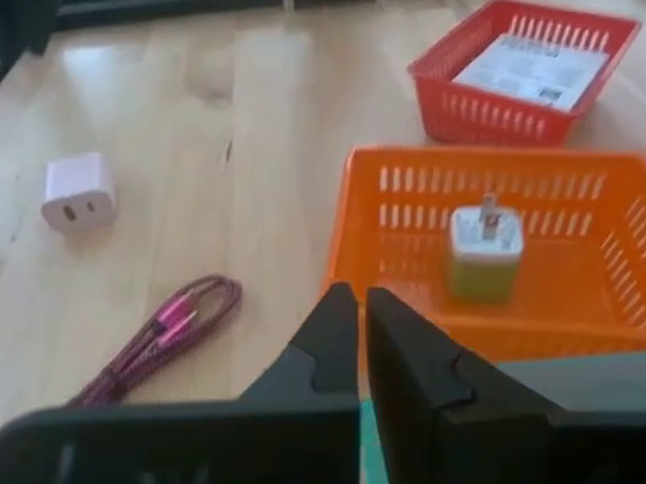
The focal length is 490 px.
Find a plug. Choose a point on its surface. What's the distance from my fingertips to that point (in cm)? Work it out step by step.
Where the fingertips would meet: pixel (375, 318), depth ≈ 10.9 cm
Plug: pixel (488, 255), depth ≈ 23.6 cm
Forward = object depth - fingertip depth = 23.6 - 10.9 = 12.7 cm
Right of the fingertips ≈ 6.6 cm
Down from the fingertips ≈ -0.9 cm
Total distance = √(forward² + right² + down²) = √(12.7² + 6.6² + (-0.9)²) = 14.3 cm
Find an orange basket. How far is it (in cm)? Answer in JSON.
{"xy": [601, 287], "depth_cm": 26.2}
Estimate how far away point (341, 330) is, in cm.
8.1
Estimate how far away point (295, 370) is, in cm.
6.7
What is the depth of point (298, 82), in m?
0.447
